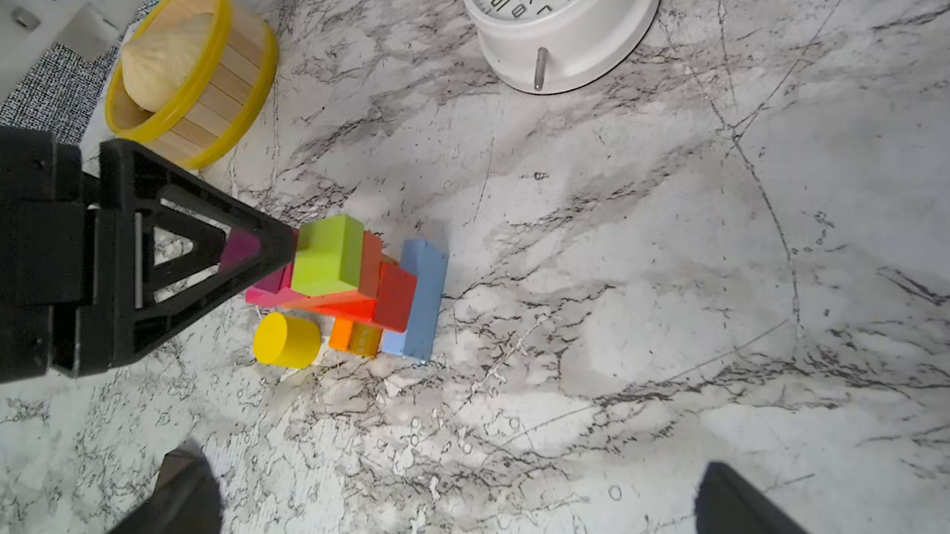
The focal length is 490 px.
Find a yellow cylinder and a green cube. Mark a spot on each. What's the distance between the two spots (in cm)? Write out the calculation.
Yellow cylinder: pixel (286, 337), depth ≈ 30.3 cm
Green cube: pixel (330, 239), depth ≈ 22.6 cm
Difference across the image ≈ 7.6 cm
Depth difference = 30.3 − 22.6 = 7.7 cm
Total distance = √(difference across the image² + depth difference²) = √(7.6² + 7.7²) = 10.8 cm
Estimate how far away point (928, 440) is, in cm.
17.3
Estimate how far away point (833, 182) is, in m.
0.214
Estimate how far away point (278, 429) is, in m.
0.319
